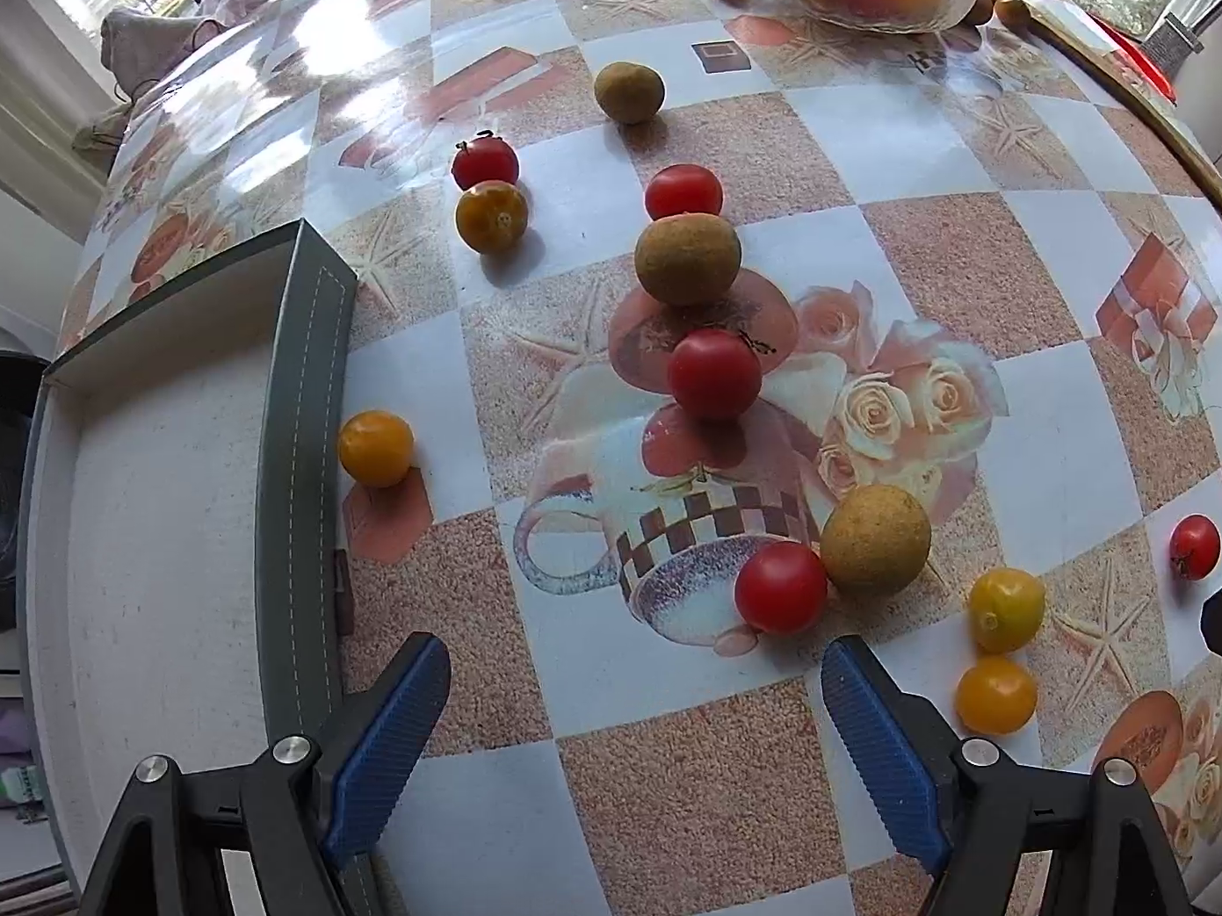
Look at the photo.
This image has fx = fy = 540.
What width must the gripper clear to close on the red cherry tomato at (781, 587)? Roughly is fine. Approx. 2 centimeters
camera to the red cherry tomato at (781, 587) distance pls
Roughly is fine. Approx. 12 centimeters
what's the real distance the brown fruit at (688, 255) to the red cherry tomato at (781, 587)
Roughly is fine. Approx. 8 centimeters
